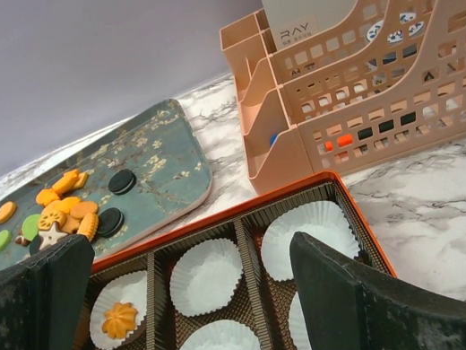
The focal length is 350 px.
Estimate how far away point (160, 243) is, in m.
0.388
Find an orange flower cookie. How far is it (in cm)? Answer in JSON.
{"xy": [119, 323], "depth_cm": 38.5}
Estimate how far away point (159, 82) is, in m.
0.688
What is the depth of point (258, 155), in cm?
46.8
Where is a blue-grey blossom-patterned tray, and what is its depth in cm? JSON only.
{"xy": [155, 144], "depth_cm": 61.2}
